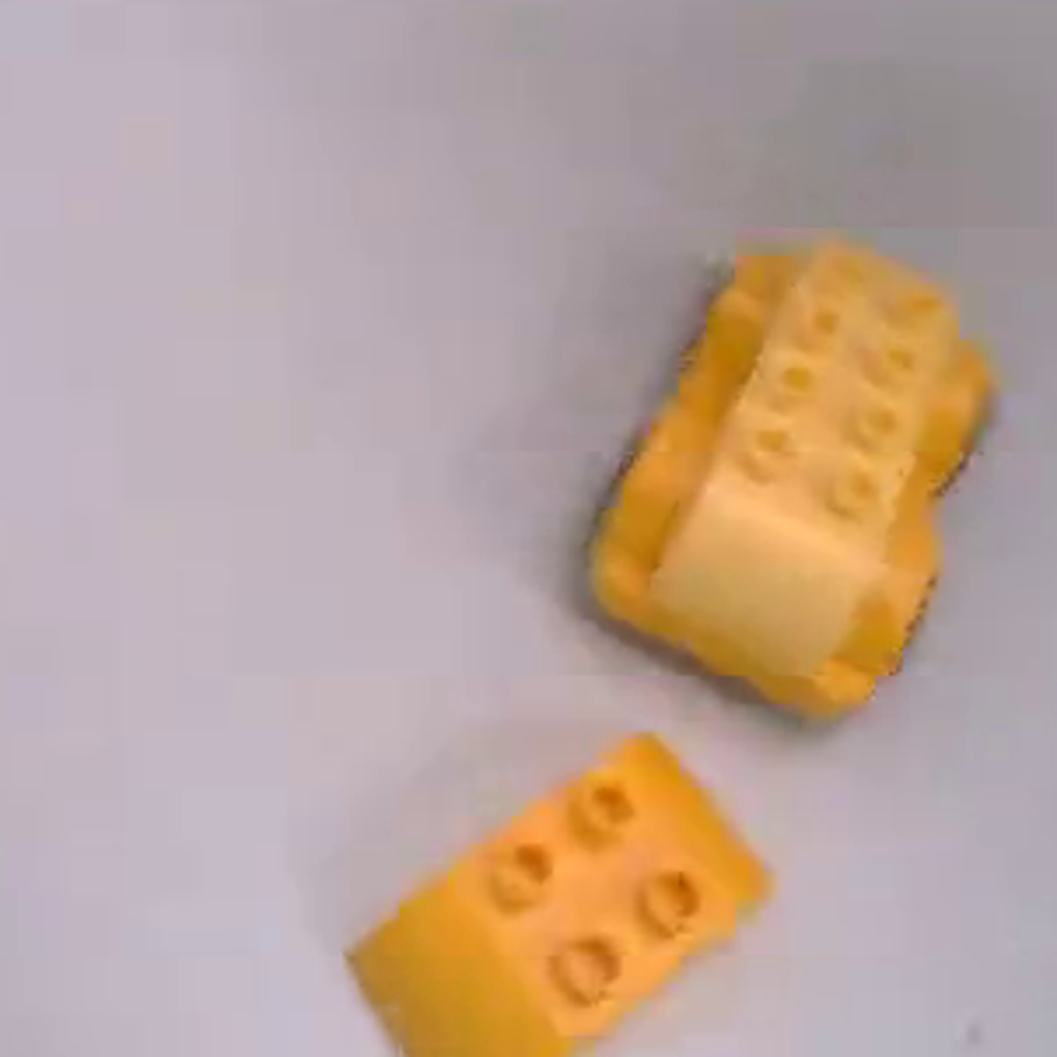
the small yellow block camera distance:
199 mm
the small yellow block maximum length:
60 mm
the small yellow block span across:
31 mm
